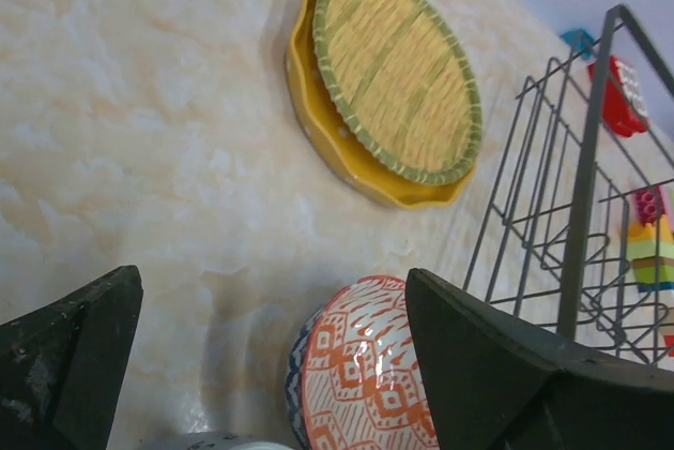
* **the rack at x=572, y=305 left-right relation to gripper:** Right
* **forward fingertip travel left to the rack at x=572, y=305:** 0.04 m
